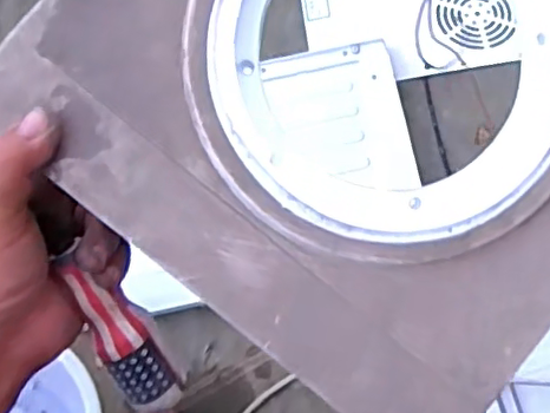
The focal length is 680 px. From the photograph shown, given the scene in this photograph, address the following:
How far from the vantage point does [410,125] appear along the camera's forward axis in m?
0.862

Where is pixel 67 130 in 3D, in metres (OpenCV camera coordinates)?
(-0.098, -0.038, 0.342)

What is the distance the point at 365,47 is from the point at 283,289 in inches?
24.34

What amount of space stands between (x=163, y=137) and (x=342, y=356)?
0.138 m

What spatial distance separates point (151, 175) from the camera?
13.48 inches

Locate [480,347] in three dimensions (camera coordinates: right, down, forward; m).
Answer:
(0.104, 0.069, 0.344)

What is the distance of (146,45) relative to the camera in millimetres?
333

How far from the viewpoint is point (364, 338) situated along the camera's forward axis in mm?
345

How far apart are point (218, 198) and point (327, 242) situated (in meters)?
0.057

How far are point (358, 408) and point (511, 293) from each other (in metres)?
0.095

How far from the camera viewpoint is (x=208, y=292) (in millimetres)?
351

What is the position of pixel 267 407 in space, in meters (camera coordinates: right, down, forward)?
(-0.003, 0.220, 0.823)

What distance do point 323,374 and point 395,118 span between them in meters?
0.568

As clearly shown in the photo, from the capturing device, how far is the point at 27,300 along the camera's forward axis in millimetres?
364

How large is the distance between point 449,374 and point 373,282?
0.198 ft

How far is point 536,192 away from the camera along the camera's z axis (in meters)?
0.328

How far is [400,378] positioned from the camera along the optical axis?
13.74 inches

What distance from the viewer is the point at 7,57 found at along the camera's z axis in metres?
0.338
